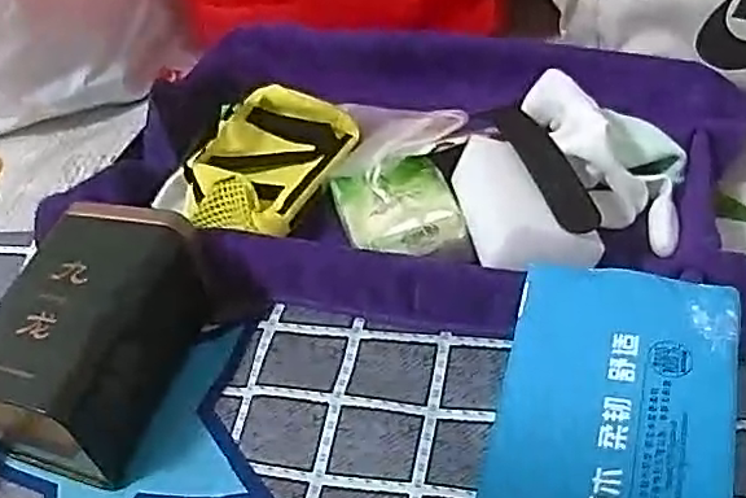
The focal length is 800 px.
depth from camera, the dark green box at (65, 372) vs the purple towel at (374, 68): closer
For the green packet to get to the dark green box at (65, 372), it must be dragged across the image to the left.
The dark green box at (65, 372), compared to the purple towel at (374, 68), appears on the left side in the image.
